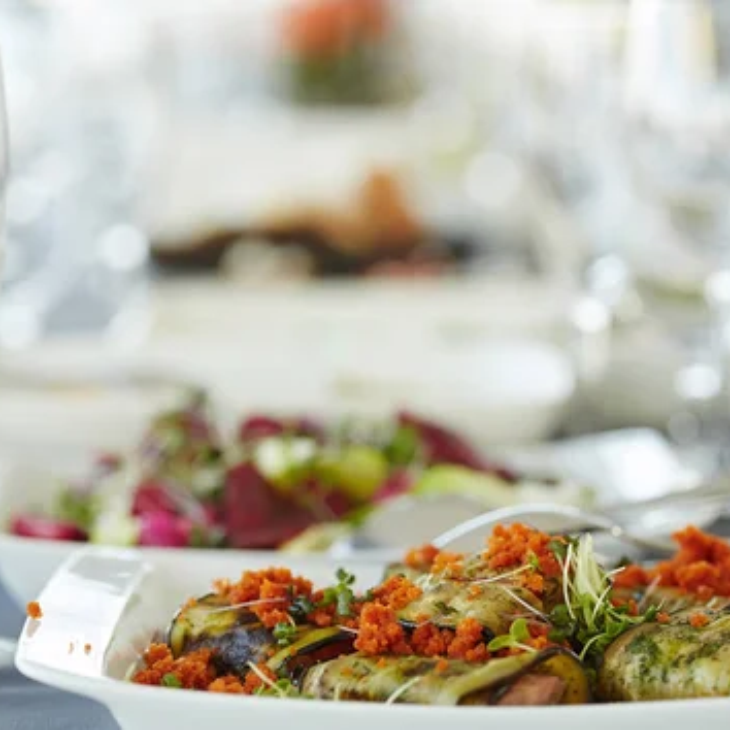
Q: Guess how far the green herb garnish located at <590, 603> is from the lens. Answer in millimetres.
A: 804 mm
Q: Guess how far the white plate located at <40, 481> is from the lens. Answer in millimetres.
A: 1150 mm
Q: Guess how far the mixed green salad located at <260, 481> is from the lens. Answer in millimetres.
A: 1098 mm
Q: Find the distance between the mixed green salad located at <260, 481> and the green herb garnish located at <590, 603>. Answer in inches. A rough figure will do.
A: 12 in
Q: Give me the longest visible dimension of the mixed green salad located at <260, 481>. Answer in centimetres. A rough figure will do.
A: 20 cm
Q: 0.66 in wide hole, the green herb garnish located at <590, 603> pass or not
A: no
